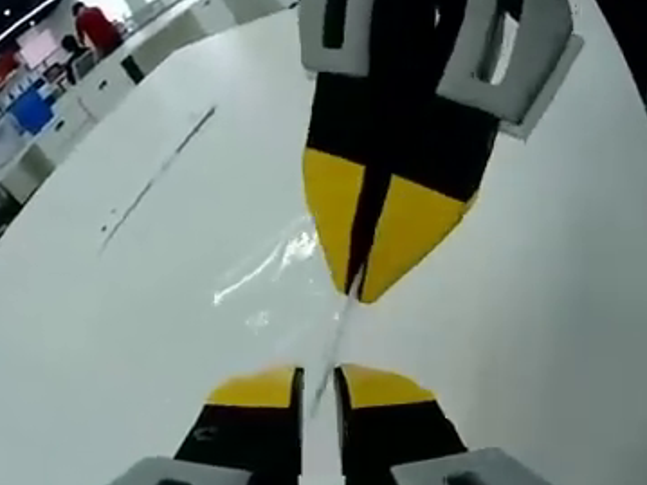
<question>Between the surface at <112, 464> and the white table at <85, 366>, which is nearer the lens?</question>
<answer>That would be the surface at <112, 464>.</answer>
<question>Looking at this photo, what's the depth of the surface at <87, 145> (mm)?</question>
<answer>Estimated at 850 millimetres.</answer>
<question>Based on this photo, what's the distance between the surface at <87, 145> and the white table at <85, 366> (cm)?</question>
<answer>Close to 76.4 centimetres.</answer>
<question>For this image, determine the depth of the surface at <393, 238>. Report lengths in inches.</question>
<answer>It's 4.2 inches away.</answer>
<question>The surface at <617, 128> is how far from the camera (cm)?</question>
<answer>It's roughly 23.3 centimetres from the lens.</answer>
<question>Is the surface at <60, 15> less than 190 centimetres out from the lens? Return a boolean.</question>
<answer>false</answer>
